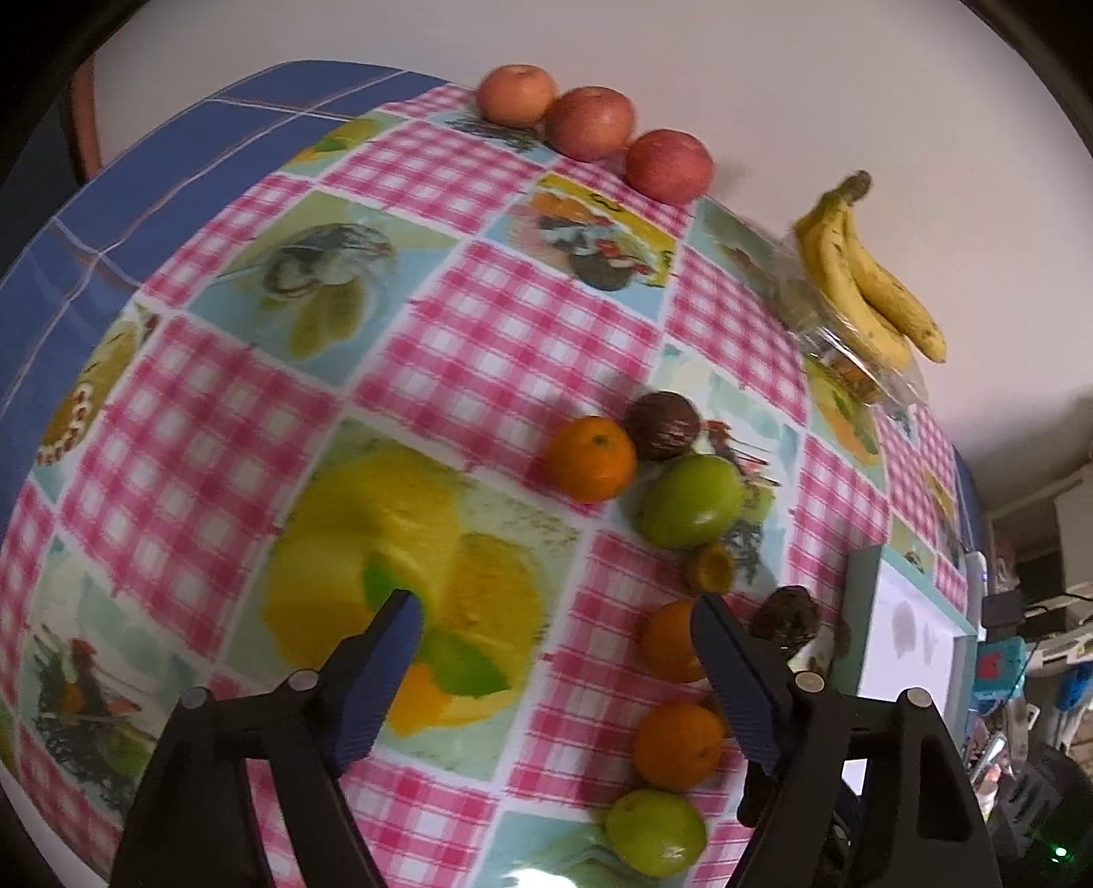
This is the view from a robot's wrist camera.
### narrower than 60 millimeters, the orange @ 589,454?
Yes.

